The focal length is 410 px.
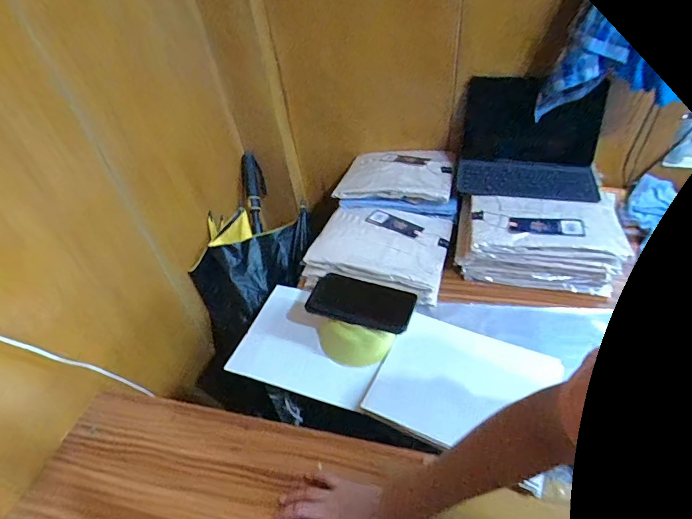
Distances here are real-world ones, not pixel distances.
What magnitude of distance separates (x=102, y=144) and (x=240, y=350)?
1.365ft

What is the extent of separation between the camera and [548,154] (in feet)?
3.003

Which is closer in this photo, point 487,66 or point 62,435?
point 62,435

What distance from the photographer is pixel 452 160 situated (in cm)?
97.6

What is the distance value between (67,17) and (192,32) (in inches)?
11.32

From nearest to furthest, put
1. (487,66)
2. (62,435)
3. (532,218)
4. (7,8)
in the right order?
(7,8), (62,435), (532,218), (487,66)

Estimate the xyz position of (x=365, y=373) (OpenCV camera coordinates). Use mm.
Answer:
(32, 188, 670)

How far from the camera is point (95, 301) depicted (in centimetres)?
69.3

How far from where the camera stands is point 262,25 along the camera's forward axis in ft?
2.881

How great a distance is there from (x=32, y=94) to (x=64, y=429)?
49.9cm

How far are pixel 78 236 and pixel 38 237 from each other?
68 millimetres

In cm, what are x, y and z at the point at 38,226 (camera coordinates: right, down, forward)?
(-43.5, -4.6, 57.7)

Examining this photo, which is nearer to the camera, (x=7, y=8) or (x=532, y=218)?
(x=7, y=8)

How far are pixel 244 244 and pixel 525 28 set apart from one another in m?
0.715

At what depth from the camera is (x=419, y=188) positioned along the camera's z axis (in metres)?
0.886

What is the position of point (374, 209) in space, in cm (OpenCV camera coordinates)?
(6.4, -11.2, 91.0)

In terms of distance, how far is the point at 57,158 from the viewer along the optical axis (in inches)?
23.65

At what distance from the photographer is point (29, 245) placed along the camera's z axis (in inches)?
22.31

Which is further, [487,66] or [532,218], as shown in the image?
[487,66]

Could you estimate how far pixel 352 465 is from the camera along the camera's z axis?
573mm

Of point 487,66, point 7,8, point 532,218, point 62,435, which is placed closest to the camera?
point 7,8

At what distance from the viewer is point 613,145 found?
0.889m

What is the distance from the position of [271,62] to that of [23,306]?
26.52 inches
